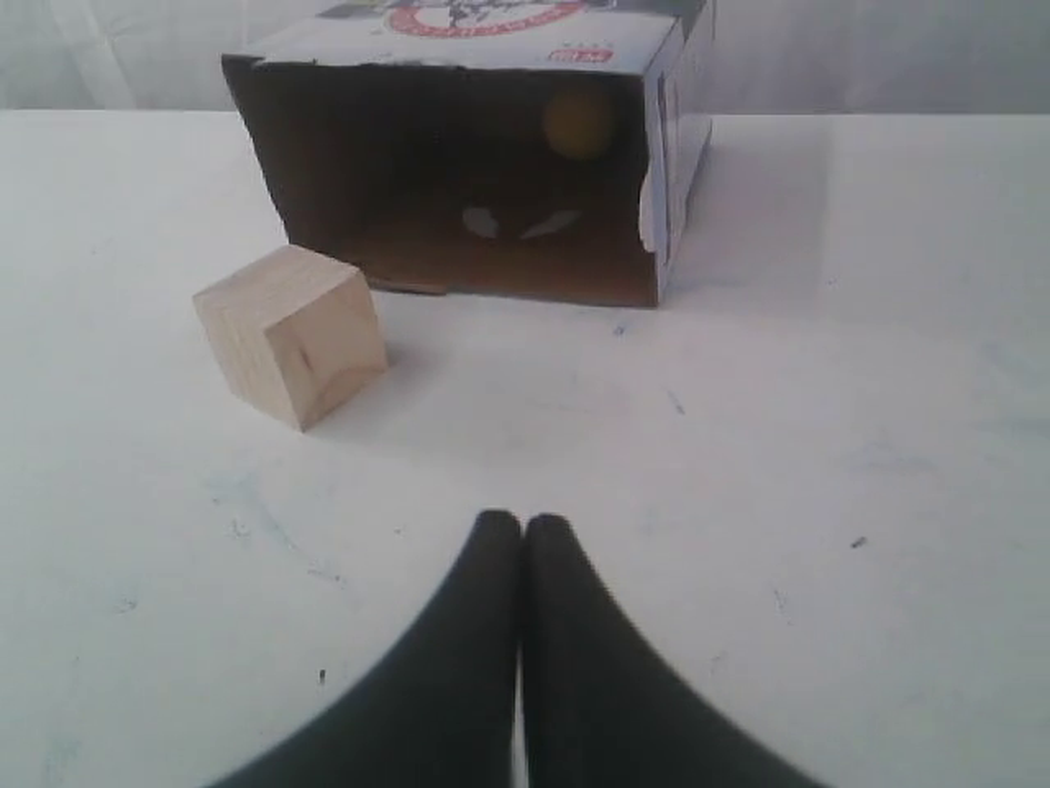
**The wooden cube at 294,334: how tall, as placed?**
0.064 m

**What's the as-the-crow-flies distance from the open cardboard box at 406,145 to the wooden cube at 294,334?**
0.263 m

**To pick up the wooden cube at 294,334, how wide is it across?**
0.087 m

